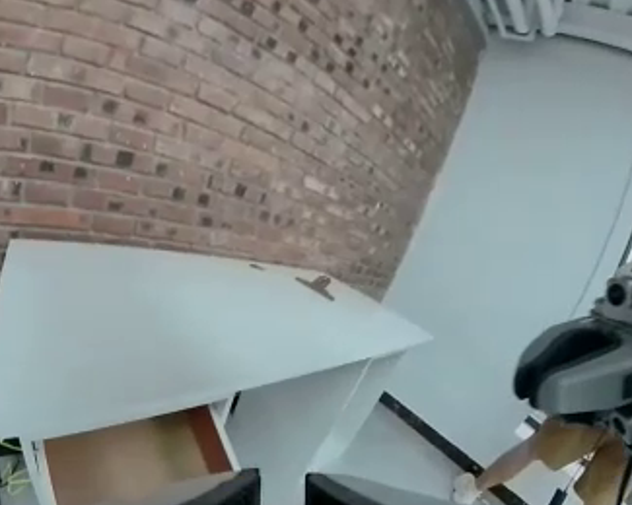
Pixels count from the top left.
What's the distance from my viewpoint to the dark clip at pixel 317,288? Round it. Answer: 101 centimetres
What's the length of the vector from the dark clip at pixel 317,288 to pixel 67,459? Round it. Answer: 85 centimetres
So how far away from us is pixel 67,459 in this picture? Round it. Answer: 29 centimetres
